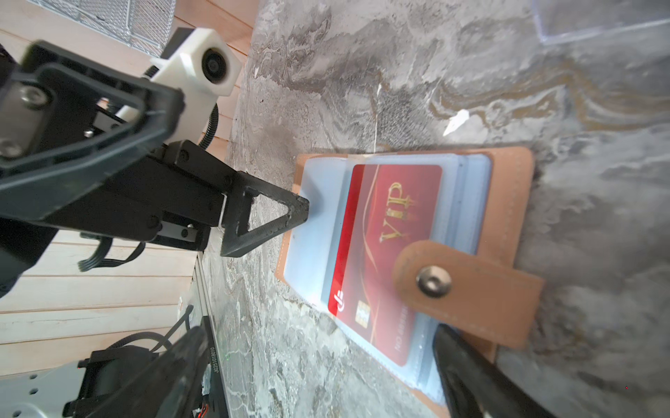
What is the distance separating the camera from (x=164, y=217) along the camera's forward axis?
0.151m

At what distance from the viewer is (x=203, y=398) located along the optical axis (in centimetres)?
31.7

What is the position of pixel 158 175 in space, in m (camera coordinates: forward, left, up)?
(0.139, 0.096, 0.017)

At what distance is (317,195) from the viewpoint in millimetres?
171

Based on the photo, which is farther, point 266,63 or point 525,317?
point 266,63

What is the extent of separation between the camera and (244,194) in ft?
0.582

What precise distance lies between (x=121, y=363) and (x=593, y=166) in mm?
415

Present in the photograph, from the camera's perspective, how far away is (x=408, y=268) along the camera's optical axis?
7.3cm

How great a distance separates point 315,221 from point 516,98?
0.123m

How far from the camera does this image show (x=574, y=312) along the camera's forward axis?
7.2cm

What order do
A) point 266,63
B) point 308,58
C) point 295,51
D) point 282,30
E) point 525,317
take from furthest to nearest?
1. point 266,63
2. point 282,30
3. point 295,51
4. point 308,58
5. point 525,317

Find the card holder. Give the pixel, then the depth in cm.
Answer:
(507, 202), 8.5 cm

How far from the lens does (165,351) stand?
3.08 inches

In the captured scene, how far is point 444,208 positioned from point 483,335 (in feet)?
0.149

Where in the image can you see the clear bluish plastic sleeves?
[312, 254]

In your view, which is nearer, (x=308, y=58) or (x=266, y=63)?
(x=308, y=58)

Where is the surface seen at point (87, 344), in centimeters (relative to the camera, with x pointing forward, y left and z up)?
(53.5, 53.6, -29.7)

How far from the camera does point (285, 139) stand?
26.7 centimetres

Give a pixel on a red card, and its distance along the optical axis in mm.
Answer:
(392, 235), 115 mm

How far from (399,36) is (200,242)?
19.0cm
